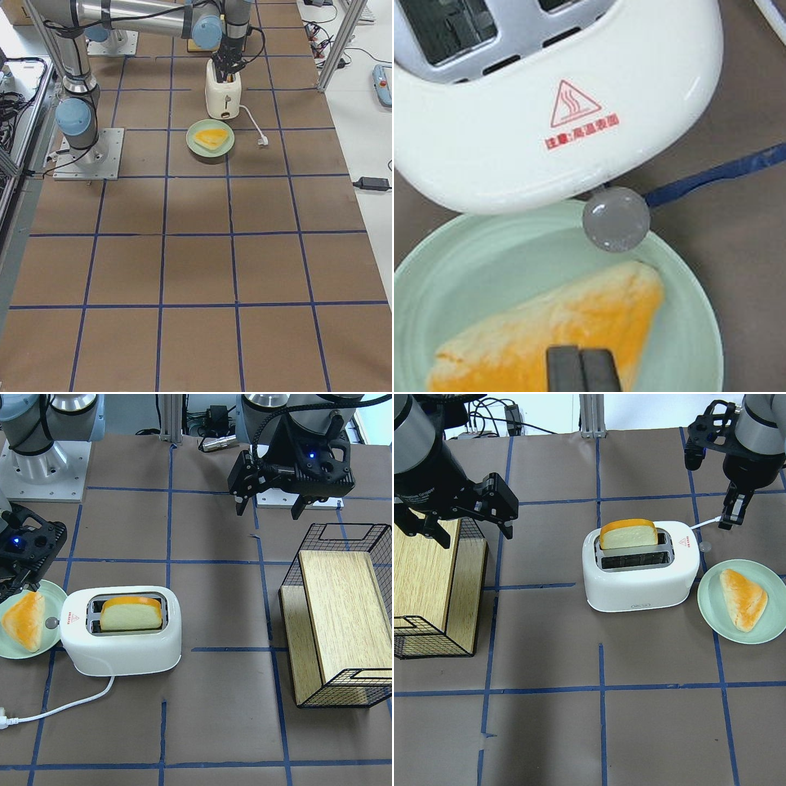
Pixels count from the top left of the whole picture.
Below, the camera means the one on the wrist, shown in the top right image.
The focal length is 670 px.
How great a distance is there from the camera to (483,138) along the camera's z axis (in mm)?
220

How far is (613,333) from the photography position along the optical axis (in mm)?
359

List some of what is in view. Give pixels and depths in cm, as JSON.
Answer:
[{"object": "knob", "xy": [613, 219], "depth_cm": 24.4}, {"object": "plate", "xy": [403, 323], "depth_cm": 38.7}]

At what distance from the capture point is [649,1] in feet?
0.70

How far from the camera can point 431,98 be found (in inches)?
8.53

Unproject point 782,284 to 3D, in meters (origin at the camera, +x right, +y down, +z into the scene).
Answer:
(0.109, 0.050, 0.400)

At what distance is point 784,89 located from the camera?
376 mm

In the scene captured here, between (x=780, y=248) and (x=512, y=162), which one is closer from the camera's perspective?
(x=512, y=162)

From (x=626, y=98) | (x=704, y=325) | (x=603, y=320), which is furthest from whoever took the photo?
(x=704, y=325)

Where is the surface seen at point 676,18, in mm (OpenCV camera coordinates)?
(27, -57, 215)

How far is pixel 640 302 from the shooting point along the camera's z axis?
0.36 meters

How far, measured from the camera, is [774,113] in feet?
1.24

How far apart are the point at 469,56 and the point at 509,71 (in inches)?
0.59

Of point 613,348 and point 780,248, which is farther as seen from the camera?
point 780,248

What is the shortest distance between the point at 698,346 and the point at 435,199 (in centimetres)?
21.2

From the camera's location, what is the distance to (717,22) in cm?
22.0

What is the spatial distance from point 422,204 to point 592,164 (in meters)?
0.19
